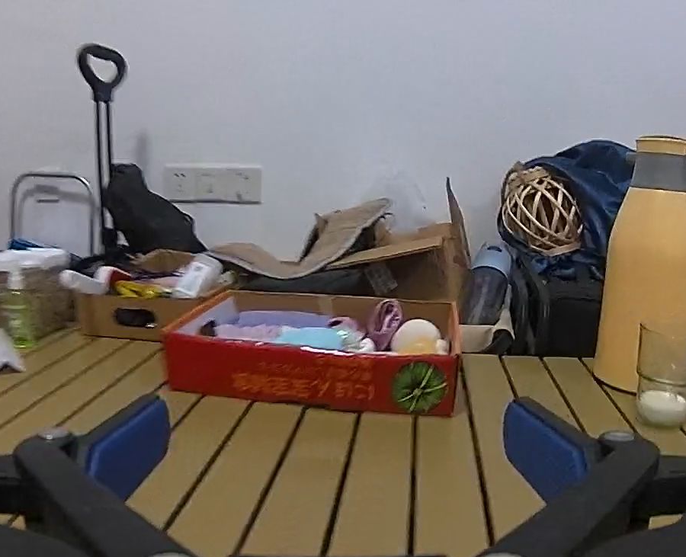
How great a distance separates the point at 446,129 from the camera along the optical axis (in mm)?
1279

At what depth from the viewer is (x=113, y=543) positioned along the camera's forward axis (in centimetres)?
6.0

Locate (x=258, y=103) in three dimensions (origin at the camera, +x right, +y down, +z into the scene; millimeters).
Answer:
(-206, -425, 1324)

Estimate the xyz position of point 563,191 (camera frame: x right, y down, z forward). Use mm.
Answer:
(459, -180, 1110)

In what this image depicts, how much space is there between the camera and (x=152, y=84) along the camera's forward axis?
134.3 centimetres

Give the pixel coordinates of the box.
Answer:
[311, 383]

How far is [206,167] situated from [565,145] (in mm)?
879

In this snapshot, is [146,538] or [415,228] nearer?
[146,538]

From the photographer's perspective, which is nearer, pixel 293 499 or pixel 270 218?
pixel 293 499

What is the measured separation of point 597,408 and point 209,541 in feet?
1.459

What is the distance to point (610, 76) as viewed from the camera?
3.942ft

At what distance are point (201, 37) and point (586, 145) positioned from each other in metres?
0.954

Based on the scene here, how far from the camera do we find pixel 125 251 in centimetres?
115.9

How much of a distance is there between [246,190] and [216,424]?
90.0cm

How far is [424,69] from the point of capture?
126.0 centimetres

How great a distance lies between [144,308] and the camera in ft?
2.592

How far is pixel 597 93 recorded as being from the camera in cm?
121.4

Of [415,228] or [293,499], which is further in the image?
[415,228]
